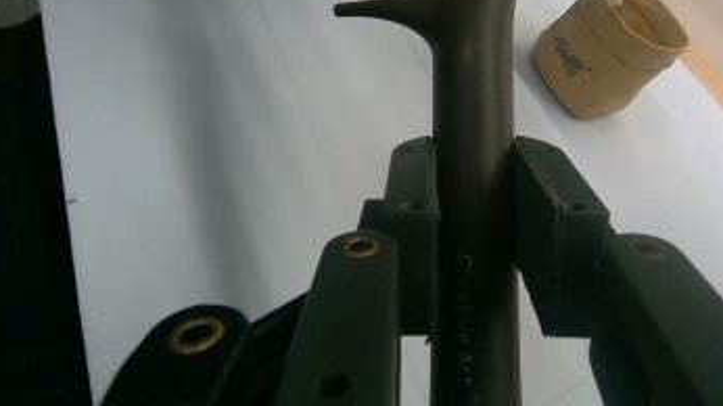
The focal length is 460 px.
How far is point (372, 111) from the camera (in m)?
0.271
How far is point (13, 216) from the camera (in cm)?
18.6
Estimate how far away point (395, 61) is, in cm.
30.4
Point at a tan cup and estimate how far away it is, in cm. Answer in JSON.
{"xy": [607, 47], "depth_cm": 29.6}
